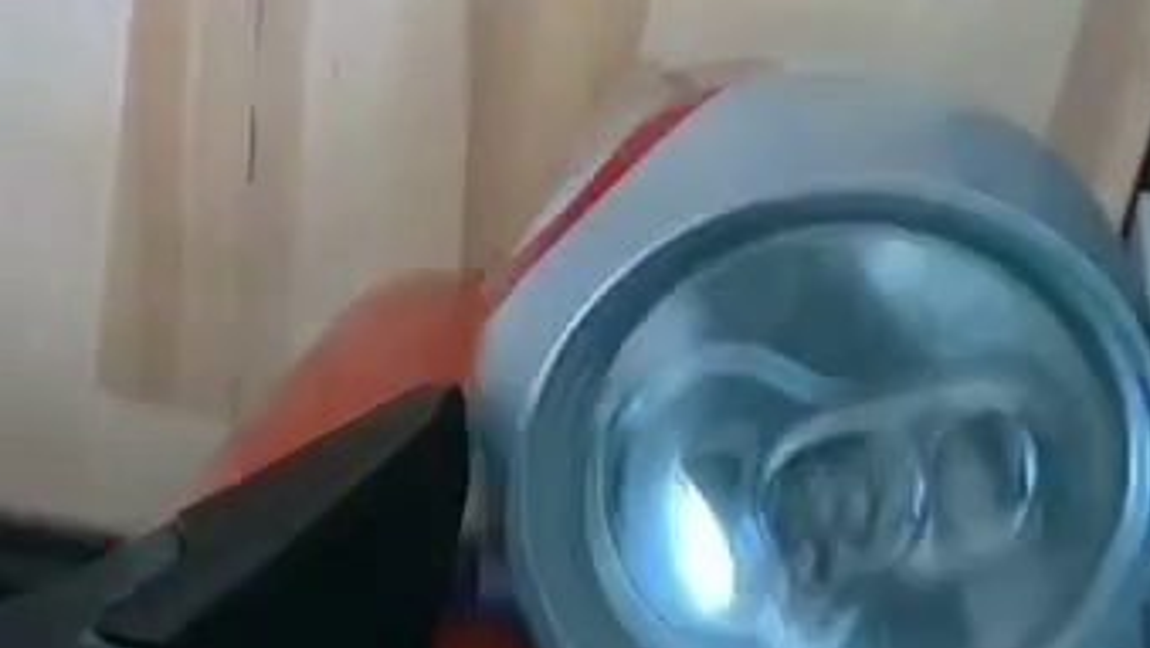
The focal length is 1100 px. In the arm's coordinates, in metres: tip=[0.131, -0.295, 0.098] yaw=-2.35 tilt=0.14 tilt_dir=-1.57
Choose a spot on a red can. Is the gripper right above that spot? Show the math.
Red can: pixel (802, 463)
Spot straight below the gripper: (813, 430)
Offset right in the picture ≈ -0.004 m
Offset up in the picture ≈ 0.005 m, ignoring height (the point only appears below the landing spot because of the viewpoint)
Picture right, in the arm's axes = (cos(yaw), sin(yaw)) = (cos(-2.35), sin(-2.35)) = (-0.703, -0.711)
Picture up, in the arm's axes = (-sin(yaw), cos(yaw)) = (0.711, -0.703)
Move = offset right × picture right + offset up × picture up = -0.004 × (-0.703, -0.711) + 0.005 × (0.711, -0.703) = (0.006, -0.001) m
Target = tip + move = (0.131, -0.295) + (0.006, -0.001) = (0.137, -0.296) m
Distance to move = √(0.006² + (-0.001)²) = 0.006 m
Lined up (within 0.02 m)? 0.006 < 0.02, so yes
